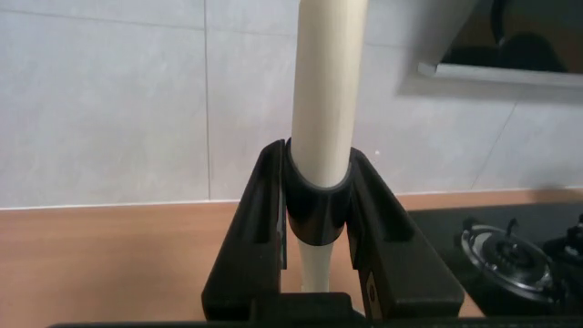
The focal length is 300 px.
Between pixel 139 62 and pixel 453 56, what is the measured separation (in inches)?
23.28

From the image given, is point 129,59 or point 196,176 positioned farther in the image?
point 196,176

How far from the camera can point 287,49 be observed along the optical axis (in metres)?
0.60

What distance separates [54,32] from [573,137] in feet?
4.21

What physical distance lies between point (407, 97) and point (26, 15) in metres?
0.73

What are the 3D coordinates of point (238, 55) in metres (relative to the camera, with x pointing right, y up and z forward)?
(-0.105, 0.228, 0.589)

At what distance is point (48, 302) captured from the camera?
0.46 metres

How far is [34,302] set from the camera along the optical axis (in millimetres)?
458

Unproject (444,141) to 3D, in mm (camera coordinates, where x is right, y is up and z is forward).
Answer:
(405, 71, 768)

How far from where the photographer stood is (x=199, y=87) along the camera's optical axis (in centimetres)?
60.7

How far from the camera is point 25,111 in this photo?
554 mm

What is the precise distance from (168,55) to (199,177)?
0.961 feet

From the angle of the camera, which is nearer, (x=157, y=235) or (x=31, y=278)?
(x=31, y=278)

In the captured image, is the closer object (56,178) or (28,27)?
(28,27)

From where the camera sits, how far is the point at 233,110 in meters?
0.65

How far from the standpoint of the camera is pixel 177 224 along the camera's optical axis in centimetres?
64.8

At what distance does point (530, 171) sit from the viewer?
0.85 metres

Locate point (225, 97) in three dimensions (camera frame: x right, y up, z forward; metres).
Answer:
(-0.139, 0.151, 0.630)

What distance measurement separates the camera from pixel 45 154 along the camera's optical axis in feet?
1.99

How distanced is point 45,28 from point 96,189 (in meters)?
0.35

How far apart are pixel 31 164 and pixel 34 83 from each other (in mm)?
186
